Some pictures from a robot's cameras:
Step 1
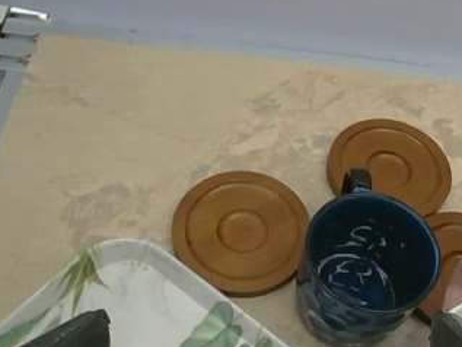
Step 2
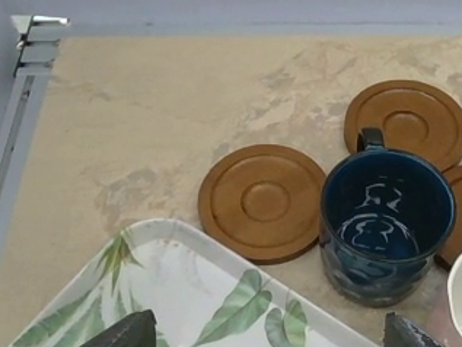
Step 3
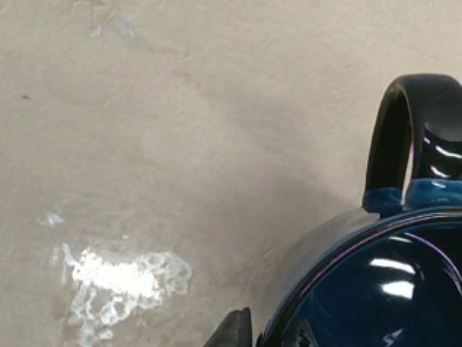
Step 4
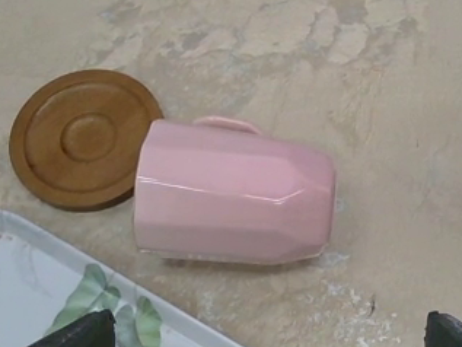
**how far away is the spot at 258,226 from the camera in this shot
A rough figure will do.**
32 cm

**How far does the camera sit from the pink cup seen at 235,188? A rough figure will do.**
32 cm

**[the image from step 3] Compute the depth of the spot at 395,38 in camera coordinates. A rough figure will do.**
26 cm

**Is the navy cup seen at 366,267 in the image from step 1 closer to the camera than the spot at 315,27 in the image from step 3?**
no

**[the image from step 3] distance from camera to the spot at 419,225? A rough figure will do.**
12 cm

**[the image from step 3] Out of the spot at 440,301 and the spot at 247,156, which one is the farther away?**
the spot at 247,156

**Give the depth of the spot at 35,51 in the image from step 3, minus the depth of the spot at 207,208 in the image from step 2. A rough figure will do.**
-21 cm

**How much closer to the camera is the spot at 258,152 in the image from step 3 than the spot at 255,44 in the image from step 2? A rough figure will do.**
33 cm

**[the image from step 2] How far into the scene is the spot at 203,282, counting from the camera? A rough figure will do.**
43 cm

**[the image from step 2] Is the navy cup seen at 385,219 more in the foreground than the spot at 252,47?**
yes

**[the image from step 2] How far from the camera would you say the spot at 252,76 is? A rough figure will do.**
55 cm

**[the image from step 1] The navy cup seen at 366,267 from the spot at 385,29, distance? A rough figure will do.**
27 cm

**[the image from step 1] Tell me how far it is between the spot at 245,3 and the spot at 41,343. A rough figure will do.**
50 cm

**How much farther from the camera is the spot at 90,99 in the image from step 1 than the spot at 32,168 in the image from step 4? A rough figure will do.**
12 cm

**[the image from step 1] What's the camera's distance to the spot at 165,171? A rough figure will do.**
49 cm

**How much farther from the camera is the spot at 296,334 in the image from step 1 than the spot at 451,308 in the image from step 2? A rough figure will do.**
12 cm

